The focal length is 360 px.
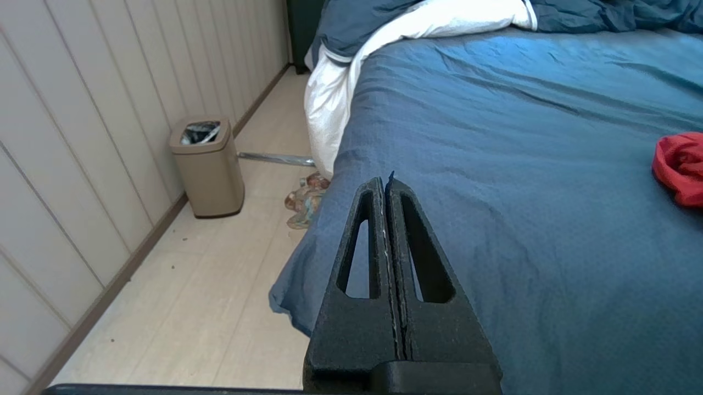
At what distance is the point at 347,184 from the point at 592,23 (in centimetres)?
86.3

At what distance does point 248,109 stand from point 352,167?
3.916ft

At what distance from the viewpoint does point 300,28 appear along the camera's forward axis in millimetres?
1754

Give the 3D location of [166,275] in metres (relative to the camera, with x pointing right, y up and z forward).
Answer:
(-0.457, -0.176, 0.888)

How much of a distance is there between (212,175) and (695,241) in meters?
0.964

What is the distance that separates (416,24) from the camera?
82.1 cm

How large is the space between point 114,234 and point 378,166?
732 mm

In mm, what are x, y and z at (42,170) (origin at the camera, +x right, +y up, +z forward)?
(-583, 65, 675)

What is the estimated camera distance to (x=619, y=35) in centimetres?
86.4

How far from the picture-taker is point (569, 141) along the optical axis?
0.480 m

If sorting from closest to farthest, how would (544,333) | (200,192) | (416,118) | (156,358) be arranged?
(544,333), (416,118), (156,358), (200,192)

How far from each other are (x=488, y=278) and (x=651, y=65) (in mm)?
691

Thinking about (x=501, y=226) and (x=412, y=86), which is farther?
(x=412, y=86)

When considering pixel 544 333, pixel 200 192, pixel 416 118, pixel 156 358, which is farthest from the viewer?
pixel 200 192

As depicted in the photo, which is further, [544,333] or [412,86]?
[412,86]

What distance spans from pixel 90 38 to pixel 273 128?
0.736 metres

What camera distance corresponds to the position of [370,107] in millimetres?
566

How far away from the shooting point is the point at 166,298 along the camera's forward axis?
0.838 metres

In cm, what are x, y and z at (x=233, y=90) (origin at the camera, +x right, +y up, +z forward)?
(-45.0, 43.7, 137.4)

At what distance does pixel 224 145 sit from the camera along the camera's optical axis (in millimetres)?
971

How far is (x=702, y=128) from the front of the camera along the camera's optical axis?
512 mm

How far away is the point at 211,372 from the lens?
71.0cm

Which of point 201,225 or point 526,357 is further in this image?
point 201,225
